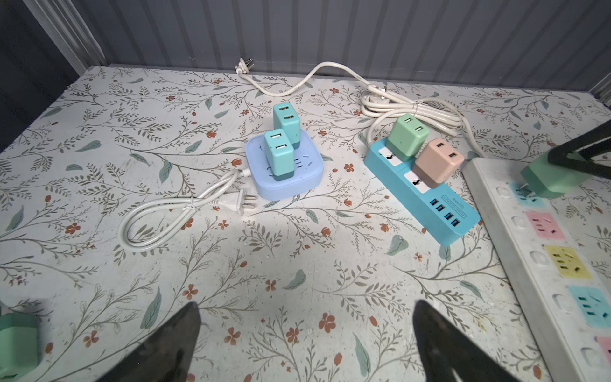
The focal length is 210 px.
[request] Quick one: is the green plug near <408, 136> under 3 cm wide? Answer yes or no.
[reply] No.
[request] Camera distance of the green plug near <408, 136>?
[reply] About 27.6 cm from the camera.
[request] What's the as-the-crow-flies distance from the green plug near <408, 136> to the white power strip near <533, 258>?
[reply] That's roughly 18.2 cm.
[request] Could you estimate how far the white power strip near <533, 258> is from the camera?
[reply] Close to 23.3 cm.
